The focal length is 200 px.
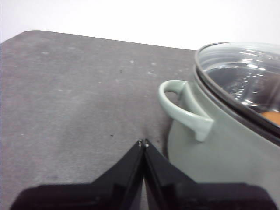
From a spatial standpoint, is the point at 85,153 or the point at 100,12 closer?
the point at 85,153

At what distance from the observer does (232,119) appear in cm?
15.8

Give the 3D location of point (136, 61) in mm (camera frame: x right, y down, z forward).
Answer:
(-20, -132, 590)

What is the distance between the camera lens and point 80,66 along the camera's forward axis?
0.500 meters

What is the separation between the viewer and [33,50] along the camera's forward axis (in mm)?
535

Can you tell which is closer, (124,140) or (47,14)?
(124,140)

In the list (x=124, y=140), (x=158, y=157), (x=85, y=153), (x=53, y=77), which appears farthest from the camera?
(x=53, y=77)

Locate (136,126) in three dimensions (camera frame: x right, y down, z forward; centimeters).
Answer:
(-1.2, 3.7, 33.6)

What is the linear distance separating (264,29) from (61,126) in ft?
2.614

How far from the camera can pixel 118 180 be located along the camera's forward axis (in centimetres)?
8.1

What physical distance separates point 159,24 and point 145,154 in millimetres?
686

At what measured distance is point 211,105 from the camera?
174 millimetres

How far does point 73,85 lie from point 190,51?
0.482 m

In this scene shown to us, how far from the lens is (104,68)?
508 mm

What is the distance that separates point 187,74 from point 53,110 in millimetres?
369

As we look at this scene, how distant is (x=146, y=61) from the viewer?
1.951 ft

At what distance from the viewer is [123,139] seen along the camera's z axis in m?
0.307
